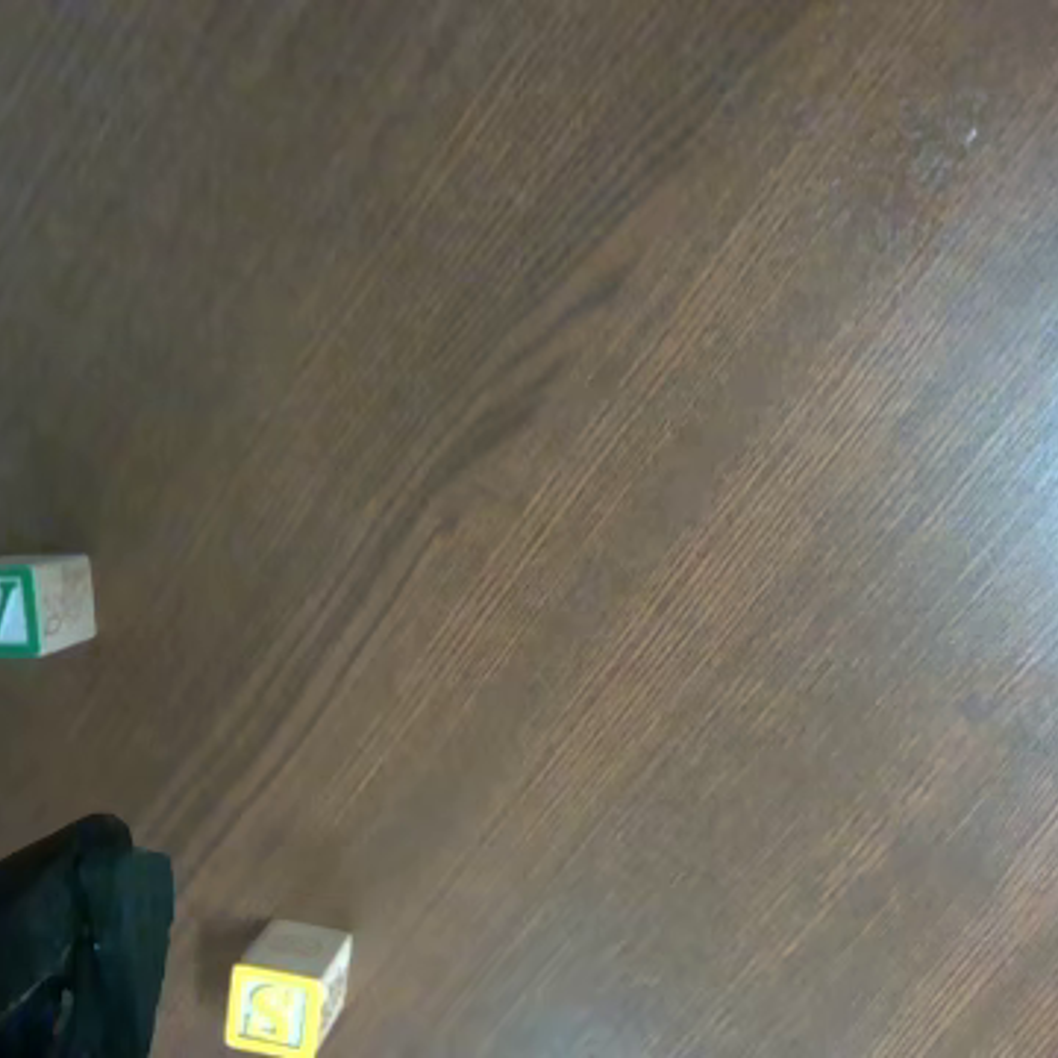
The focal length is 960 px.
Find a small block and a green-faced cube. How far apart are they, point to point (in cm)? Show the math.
Small block: pixel (295, 968), depth ≈ 31.5 cm
Green-faced cube: pixel (19, 601), depth ≈ 30.4 cm
Offset in the image plane ≈ 14.9 cm
Depth offset = 31.5 - 30.4 = 1.1 cm
Total distance = sqrt(offset in the image plane^2 + depth offset^2) = sqrt(14.9^2 + 1.1^2) = 14.9 cm
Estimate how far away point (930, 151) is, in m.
0.295
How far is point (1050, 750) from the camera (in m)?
0.313
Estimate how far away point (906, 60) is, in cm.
29.3
